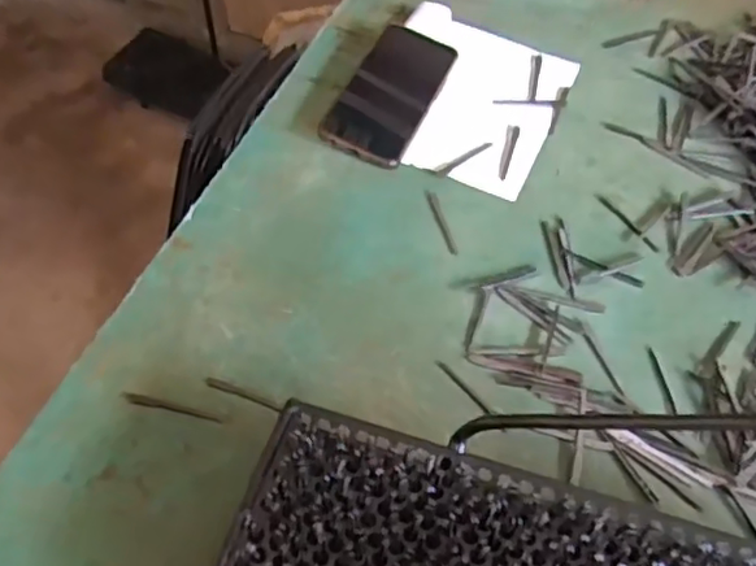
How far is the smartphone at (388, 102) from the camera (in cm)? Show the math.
Edges: (420, 34), (354, 153)
Actual size across the view ≈ 12.2 cm
Size in the image = √((420 - 354)² + (153 - 34)²) = 136 px
Focal length ≈ 740 px
Distance = focal length × actual size / size in the image = 740 × 12.2 / 136 = 66.4 cm
